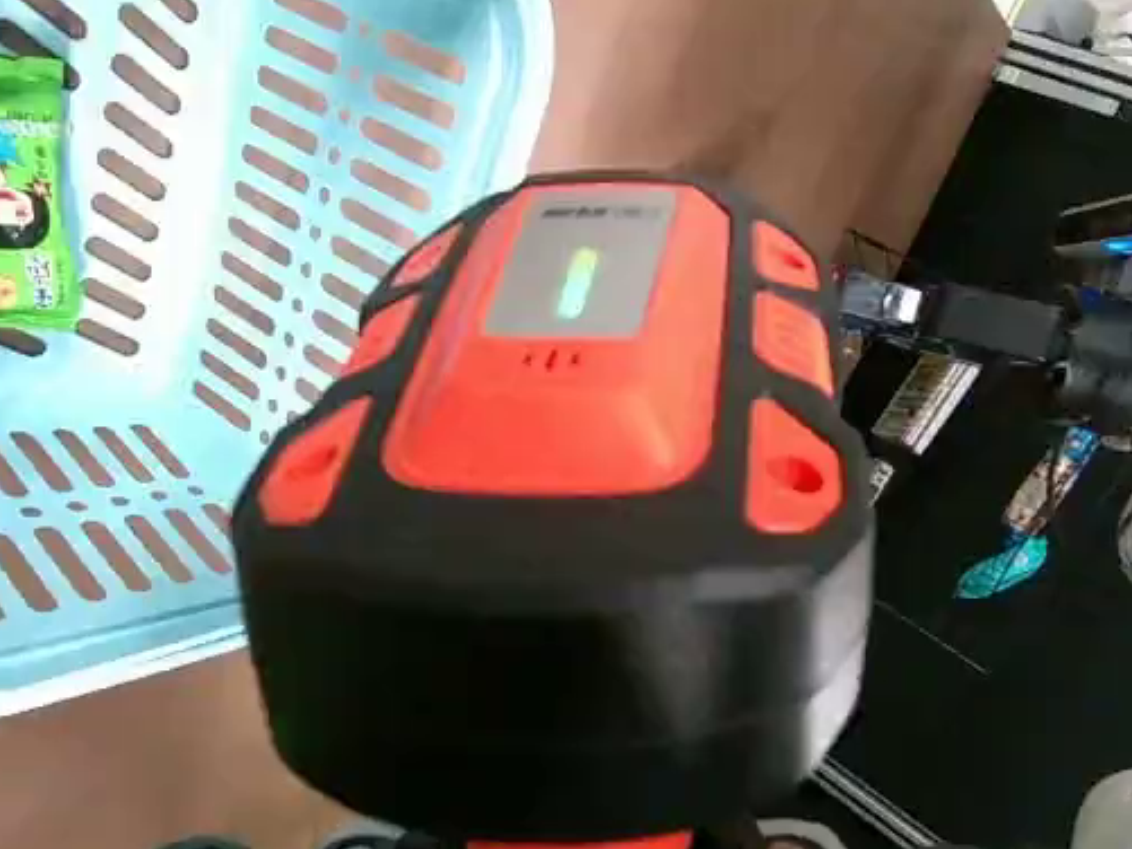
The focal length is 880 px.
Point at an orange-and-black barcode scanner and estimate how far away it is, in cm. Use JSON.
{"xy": [554, 547], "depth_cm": 7.2}
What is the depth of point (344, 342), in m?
0.43
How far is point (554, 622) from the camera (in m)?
0.07
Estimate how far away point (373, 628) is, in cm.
7.1
